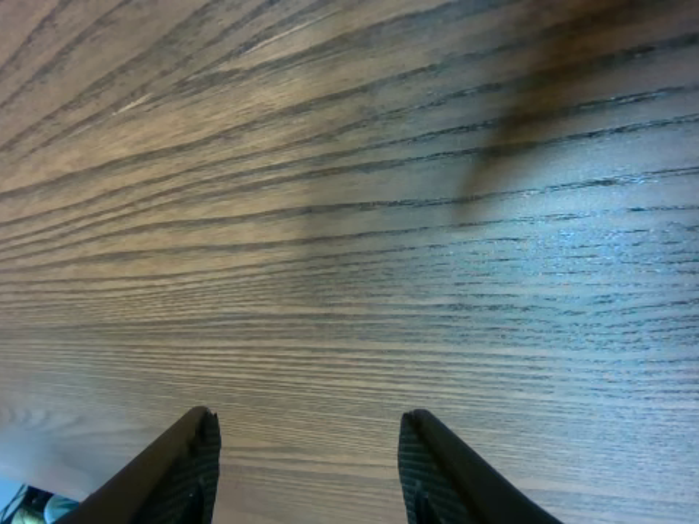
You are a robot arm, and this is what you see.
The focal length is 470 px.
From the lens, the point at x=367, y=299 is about 5.1 inches away.
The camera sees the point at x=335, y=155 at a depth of 3.9 inches.
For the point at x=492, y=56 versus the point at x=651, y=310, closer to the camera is the point at x=492, y=56.
